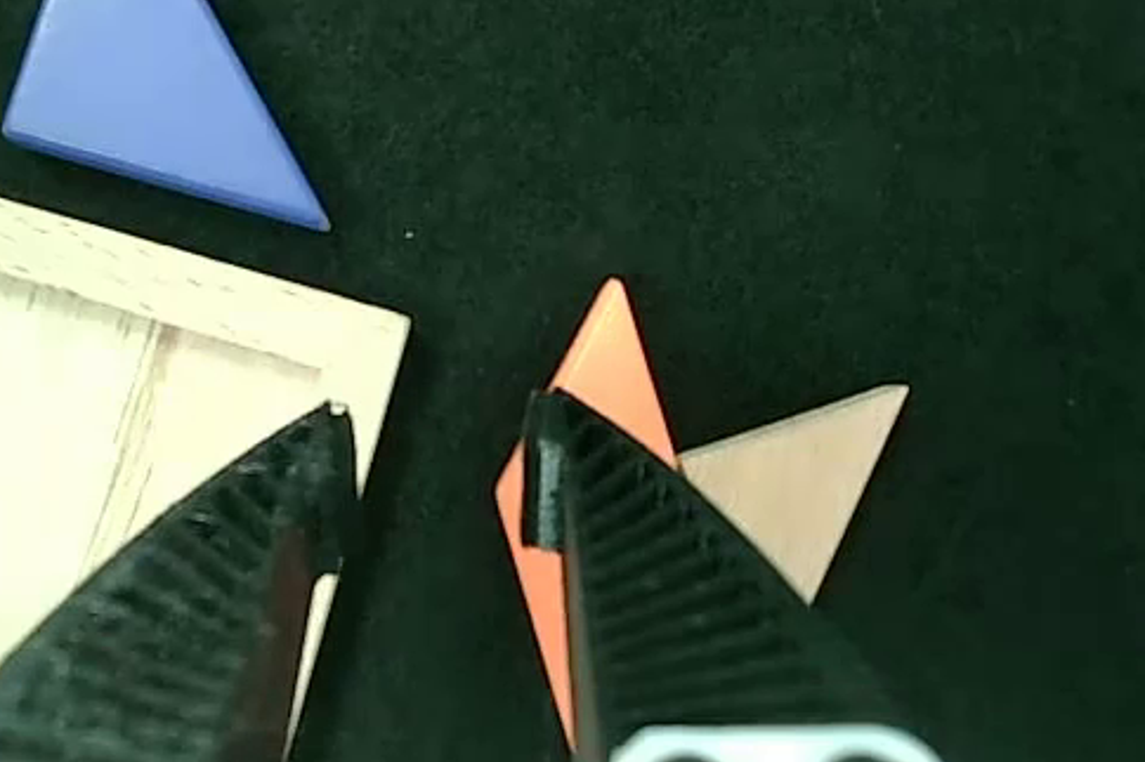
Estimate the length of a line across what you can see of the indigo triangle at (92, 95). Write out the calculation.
Actual span ≈ 3.3 cm
Edge pixels: (12, 140), (221, 24)
Span in pixels = √((221 − 12)² + (140 − 24)²) = 239 px
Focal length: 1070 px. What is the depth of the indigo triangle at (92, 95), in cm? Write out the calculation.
Distance from the camera = focal length × actual span / span in pixels = 1070 × 3.3 / 239 = 14.8 cm
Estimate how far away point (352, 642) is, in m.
0.151
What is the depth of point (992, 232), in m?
0.158
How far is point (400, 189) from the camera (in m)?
0.157
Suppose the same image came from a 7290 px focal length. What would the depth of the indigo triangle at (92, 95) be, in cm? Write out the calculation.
Distance from the camera = focal length × actual span / span in pixels = 7290 × 3.3 / 239 = 100.7 cm
